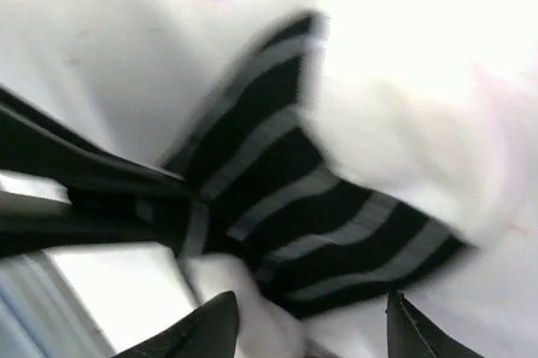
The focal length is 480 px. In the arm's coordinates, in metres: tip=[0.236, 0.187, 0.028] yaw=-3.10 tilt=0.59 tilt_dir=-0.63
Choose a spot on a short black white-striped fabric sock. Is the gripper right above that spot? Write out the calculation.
Short black white-striped fabric sock: pixel (325, 242)
Spot straight below the gripper: (329, 285)
Offset right in the image ~ -0.002 m
Offset up in the image ~ 0.015 m
Image right, in the arm's axes = (cos(yaw), sin(yaw)) = (cos(-3.10), sin(-3.10)) = (-0.999, -0.042)
Image up, in the arm's axes = (-sin(yaw), cos(yaw)) = (0.042, -0.999)
Move = offset right * image right + offset up * image up = -0.002 * (-0.999, -0.042) + 0.015 * (0.042, -0.999) = (0.003, -0.015) m
Target = tip + move = (0.236, 0.187) + (0.003, -0.015) = (0.239, 0.172) m
Length of the move = sqrt(0.003**2 + (-0.015)**2) = 0.015 m
Lined up (within 0.02 m)? 0.015 < 0.02, so yes
